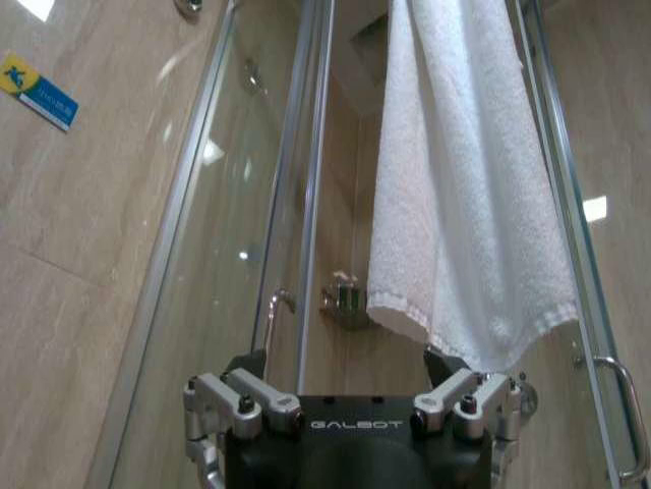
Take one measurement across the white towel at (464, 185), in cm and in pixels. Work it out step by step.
Physical span ~ 20.2 cm
Opposite edges: (376, 185), (548, 185)
Apparent span = 548 - 376 = 172 px
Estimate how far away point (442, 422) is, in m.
0.124
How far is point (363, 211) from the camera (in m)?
1.625
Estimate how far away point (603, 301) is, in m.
0.638
